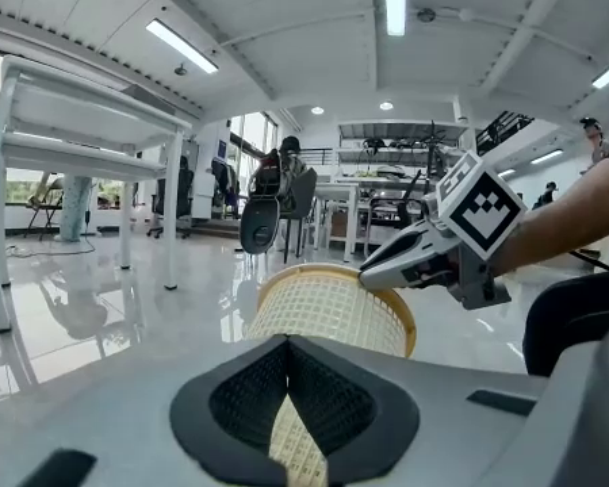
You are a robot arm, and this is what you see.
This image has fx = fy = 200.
Operator: Which would the camera see as farther away: the basket at (x=326, y=305) or point (x=436, y=85)?
Robot: Point (x=436, y=85)
Operator: the depth at point (x=321, y=65)?
Robot: 2.68 m
Operator: How long would a straight line from point (x=436, y=85) to the basket at (x=326, y=305) be?
Robot: 4.32 m
Operator: Where along the depth axis is point (x=245, y=173), counting from the camera?
Robot: 5.44 m
